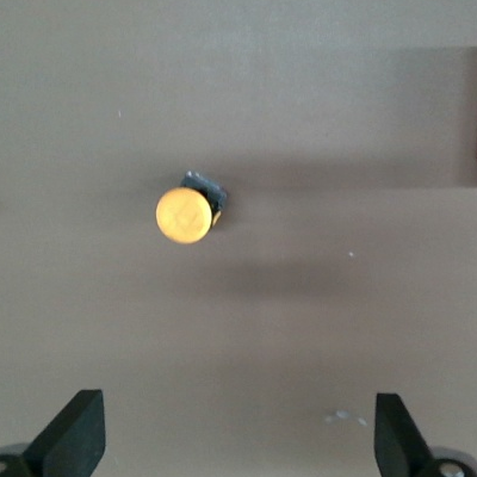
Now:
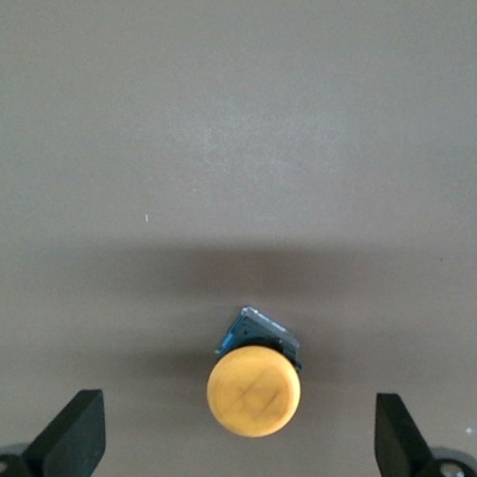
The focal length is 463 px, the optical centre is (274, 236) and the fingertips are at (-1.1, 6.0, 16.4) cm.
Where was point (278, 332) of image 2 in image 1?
[208, 185]
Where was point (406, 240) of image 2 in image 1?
[300, 121]
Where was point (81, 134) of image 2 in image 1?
[68, 54]
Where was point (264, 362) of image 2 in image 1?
[188, 198]
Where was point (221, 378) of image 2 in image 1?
[163, 206]
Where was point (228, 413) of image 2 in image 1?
[168, 228]
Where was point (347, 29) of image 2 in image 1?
out of view
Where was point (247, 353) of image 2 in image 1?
[178, 192]
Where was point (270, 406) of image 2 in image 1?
[192, 223]
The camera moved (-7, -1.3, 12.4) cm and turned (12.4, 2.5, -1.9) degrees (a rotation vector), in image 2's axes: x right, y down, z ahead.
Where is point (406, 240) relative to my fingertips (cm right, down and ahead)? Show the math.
In image 1: (300, 121)
Lens distortion: small
Without the rotation = (300, 121) rotated by (-12.4, -2.5, 1.9) degrees = (281, 224)
Parallax in x = 281 - 406 = -125 px
Pixels from centre = 281 - 274 = 7 px
Depth = (focal length * move right - pixels from centre * move ahead) / parallax = (463 * (-7) - 7 * 12.4) / (-125) = (-3241 - 86.8) / (-125) = -3327.8 / (-125) = 26.6 cm
Right of the camera = (x - centre x) * depth / focal length = (406 - 274) * 26.6 / 463 = 7.6 cm
Down from the camera = (y - centre y) * depth / focal length = (240 - 236) * 26.6 / 463 = 0.2 cm
Offset = (right, down, depth) - fingertips = (7.6, 0.2, 26.6) - (-1.1, 6.0, 16.4) = (8.7, -5.8, 10.2) cm
Between the fingers? no
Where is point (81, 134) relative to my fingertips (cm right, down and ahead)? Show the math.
In image 1: (68, 54)
Lens distortion: small, but the point shifts too little to triangulate reliably
Depth: about 25.8 cm
Right of the camera = (x - centre x) * depth / focal length = (81 - 274) * 25.8 / 463 = -10.8 cm
Down from the camera = (y - centre y) * depth / focal length = (134 - 236) * 25.8 / 463 = -5.7 cm
Offset = (right, down, depth) - fingertips = (-10.8, -5.7, 25.8) - (-1.1, 6.0, 16.4) = (-9.7, -11.7, 9.4) cm
Between the fingers? no
